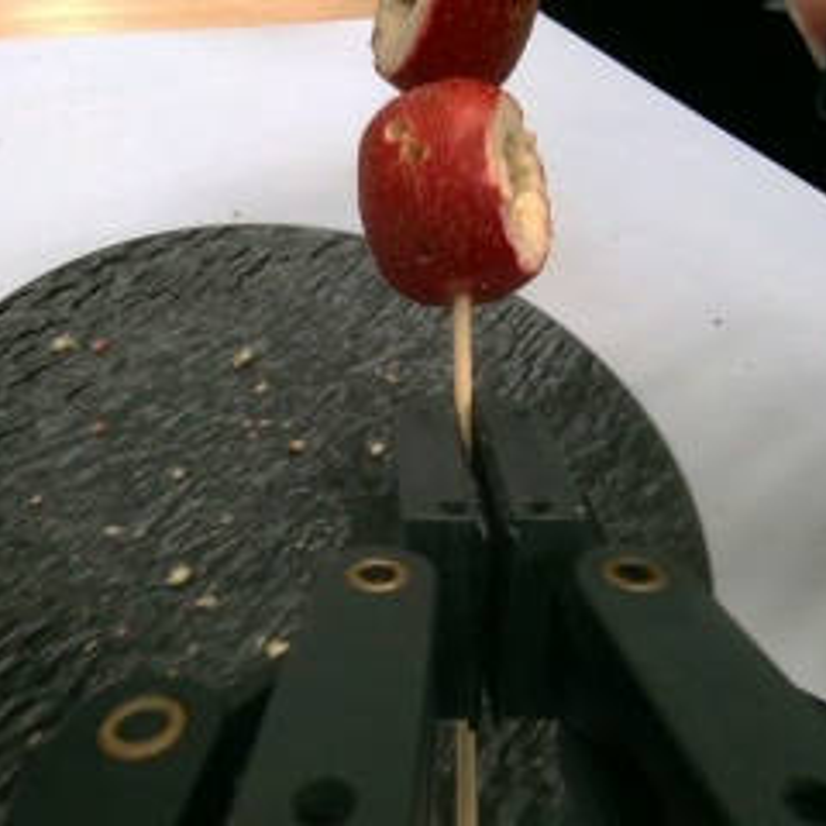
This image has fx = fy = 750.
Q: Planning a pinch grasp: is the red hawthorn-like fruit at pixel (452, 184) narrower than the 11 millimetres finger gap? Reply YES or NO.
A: NO.
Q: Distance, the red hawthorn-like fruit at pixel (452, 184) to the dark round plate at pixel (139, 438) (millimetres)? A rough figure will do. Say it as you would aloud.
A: One hundred forty-two millimetres.
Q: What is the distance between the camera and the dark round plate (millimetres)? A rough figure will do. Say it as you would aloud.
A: Two hundred millimetres.
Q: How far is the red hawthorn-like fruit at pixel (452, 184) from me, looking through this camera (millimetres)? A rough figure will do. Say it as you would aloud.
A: Eighty-three millimetres.
